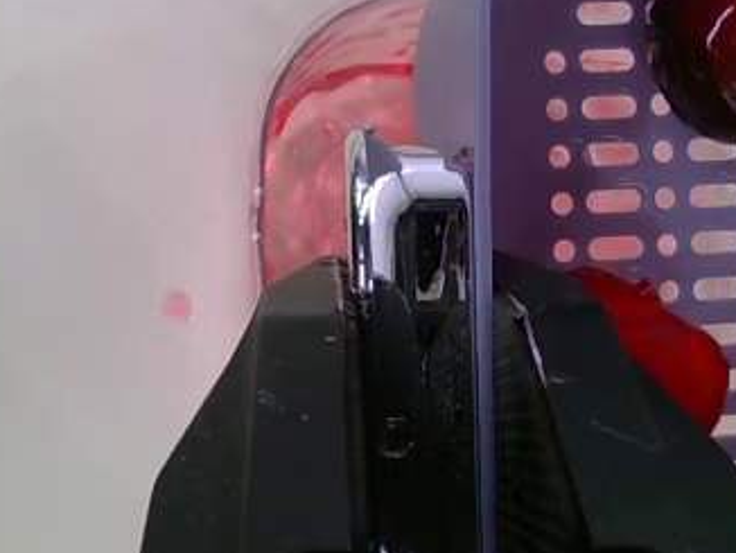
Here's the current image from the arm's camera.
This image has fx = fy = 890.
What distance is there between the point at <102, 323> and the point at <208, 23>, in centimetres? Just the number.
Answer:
9.1
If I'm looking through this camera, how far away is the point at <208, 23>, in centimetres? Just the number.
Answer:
24.9
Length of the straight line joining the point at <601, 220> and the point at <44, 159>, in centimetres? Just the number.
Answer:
16.7
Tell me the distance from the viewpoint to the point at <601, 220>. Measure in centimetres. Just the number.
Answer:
13.2
